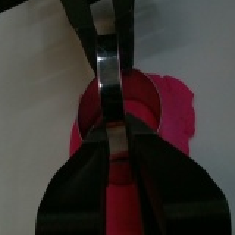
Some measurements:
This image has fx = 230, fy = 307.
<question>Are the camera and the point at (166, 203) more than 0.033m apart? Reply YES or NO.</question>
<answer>YES</answer>
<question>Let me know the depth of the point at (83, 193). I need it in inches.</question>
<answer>3.2</answer>
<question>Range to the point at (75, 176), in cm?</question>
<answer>9.1</answer>
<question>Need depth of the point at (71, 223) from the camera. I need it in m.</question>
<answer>0.070</answer>
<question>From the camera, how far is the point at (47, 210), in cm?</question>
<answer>7.3</answer>
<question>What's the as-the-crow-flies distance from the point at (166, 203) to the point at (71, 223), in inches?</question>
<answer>1.2</answer>
